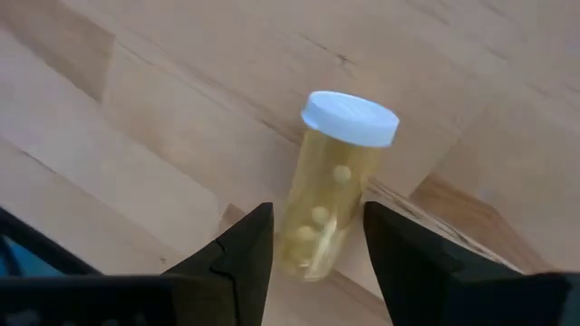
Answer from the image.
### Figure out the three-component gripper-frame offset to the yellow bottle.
Right 0.1 inches, up 0.6 inches, back 0.4 inches

